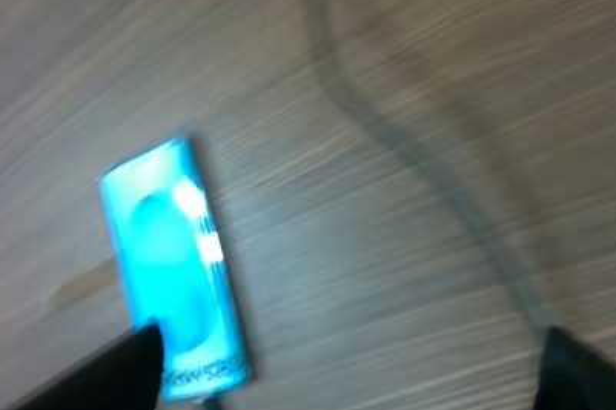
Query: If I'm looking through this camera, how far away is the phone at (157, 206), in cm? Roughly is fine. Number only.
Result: 30
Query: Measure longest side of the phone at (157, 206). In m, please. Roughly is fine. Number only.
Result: 0.15
